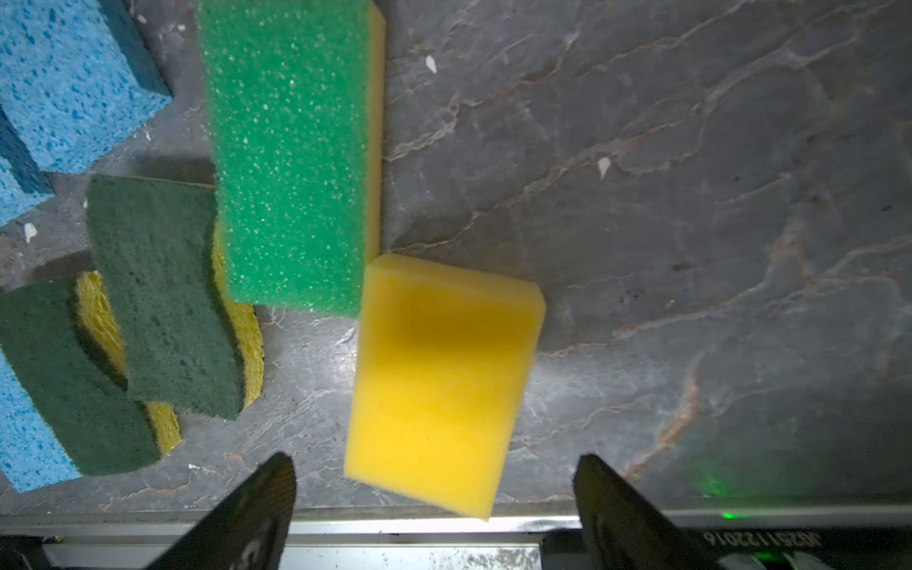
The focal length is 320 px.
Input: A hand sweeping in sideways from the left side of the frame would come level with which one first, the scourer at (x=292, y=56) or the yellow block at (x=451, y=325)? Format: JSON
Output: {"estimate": "the scourer"}
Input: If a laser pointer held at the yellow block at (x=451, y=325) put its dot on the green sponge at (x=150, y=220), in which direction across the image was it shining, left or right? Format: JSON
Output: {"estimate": "left"}
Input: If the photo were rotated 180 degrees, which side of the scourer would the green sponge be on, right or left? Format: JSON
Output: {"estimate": "right"}
